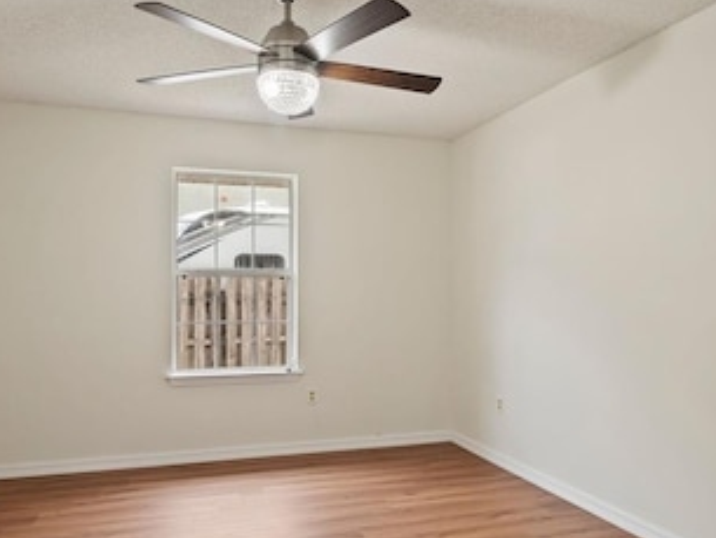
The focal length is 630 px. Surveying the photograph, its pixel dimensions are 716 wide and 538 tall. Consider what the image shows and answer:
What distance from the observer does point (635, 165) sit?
3243mm

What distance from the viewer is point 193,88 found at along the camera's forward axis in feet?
13.3

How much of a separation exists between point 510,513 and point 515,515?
43 mm

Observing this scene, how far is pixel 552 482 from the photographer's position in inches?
151

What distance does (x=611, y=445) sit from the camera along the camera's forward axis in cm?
335

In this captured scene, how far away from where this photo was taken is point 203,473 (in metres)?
4.32

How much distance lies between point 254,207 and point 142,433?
6.08 ft

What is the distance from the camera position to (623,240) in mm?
3316

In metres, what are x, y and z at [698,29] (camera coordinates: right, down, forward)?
(1.56, -1.08, 2.87)

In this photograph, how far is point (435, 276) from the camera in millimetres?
5272

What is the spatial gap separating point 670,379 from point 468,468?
180 centimetres

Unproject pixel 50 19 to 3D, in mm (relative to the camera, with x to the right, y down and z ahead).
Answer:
(-1435, -1159, 3079)

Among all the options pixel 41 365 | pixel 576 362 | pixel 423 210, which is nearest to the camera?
pixel 576 362

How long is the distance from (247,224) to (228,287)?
1.68 feet

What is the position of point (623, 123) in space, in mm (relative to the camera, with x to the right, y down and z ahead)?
(1414, -765, 3337)

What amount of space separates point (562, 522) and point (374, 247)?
8.41 feet

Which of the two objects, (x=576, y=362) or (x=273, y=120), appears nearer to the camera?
(x=576, y=362)

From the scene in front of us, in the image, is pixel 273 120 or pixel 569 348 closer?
pixel 569 348

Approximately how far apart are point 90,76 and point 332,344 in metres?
2.49

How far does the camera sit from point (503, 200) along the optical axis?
14.8ft

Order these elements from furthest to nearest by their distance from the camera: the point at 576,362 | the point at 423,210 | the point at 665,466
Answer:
1. the point at 423,210
2. the point at 576,362
3. the point at 665,466

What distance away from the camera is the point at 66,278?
14.6 feet

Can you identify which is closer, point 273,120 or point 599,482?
point 599,482
